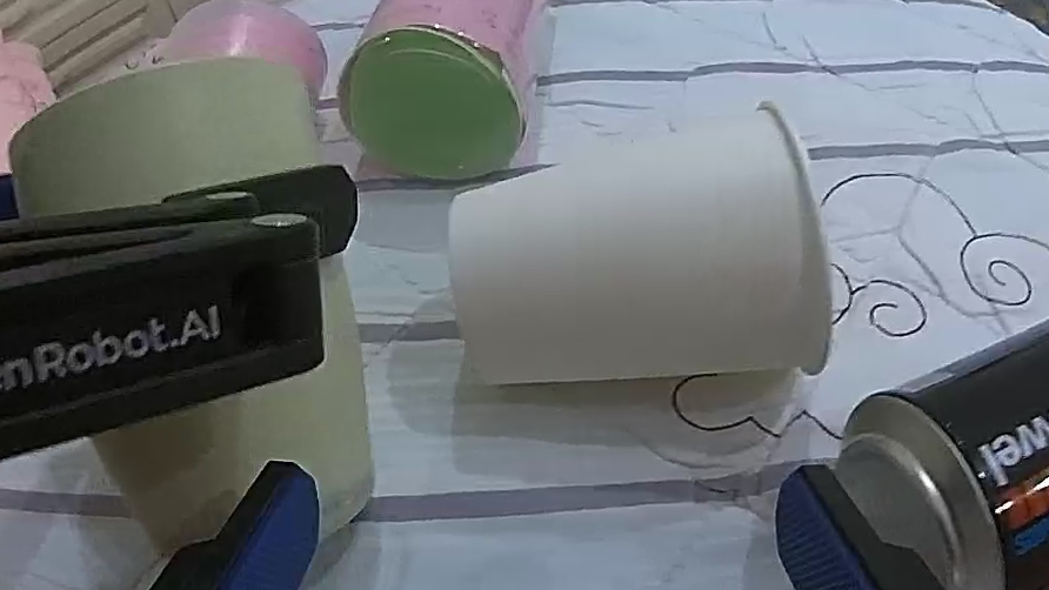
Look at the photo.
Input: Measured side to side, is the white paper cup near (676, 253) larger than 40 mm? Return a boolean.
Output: true
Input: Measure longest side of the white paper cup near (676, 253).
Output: around 87 mm
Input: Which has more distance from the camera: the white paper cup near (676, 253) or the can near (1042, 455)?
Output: The white paper cup, I'd say.
